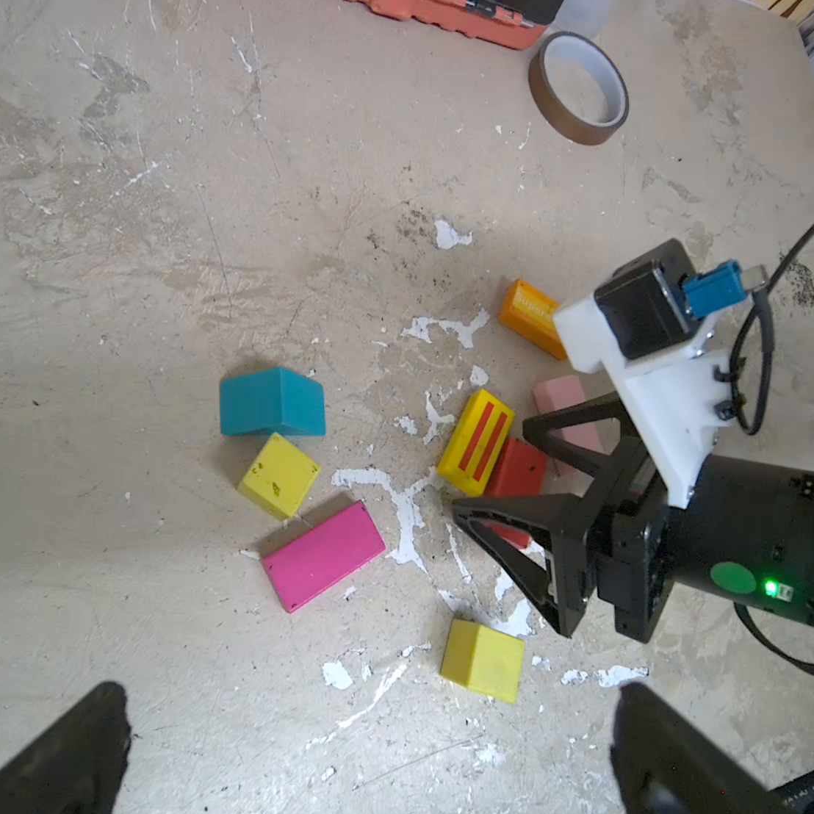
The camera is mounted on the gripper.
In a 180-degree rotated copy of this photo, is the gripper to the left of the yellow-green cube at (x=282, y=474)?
yes
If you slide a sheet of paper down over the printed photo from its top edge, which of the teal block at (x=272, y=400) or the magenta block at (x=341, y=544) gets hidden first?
the teal block
